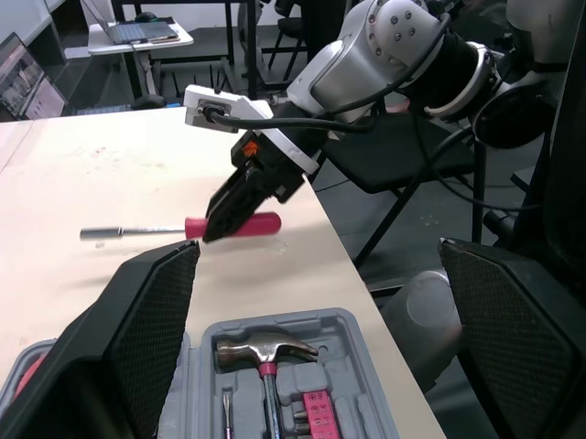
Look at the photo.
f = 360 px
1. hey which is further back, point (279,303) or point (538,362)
point (279,303)
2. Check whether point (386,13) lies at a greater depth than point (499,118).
no
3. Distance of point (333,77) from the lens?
10.9 inches
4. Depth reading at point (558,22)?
9.9 inches
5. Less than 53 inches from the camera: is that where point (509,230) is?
yes
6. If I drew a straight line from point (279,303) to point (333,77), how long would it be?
7.5 inches
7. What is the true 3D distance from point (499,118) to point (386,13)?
5.5 inches
